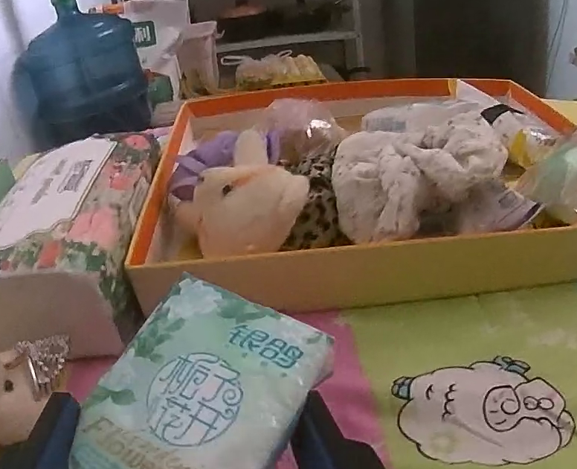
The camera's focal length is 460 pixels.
(1) Can you tell how far the plush rabbit located at <244, 205> is from the camera?
Solution: 0.20 meters
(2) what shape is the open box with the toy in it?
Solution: It's rectangular with low sides.
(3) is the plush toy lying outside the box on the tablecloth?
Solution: No, the plush toy is inside the box.
(4) how far the surface at <42, 11> from the plush rabbit located at <244, 205>
Solution: 1.17 meters
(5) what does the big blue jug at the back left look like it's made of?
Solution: It looks like translucent blue plastic.
